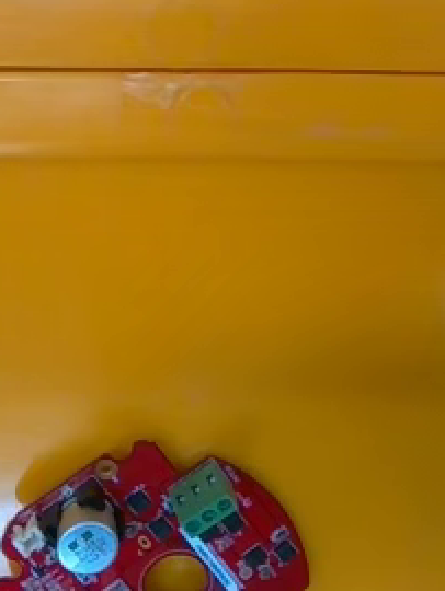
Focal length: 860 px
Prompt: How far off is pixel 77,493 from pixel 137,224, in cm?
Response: 7.7 cm

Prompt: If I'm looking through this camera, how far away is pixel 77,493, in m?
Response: 0.239 m

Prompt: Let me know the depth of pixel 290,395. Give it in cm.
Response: 24.2 cm

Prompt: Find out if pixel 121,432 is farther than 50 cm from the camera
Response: no

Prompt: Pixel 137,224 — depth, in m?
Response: 0.219 m

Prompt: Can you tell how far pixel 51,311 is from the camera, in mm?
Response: 228 mm

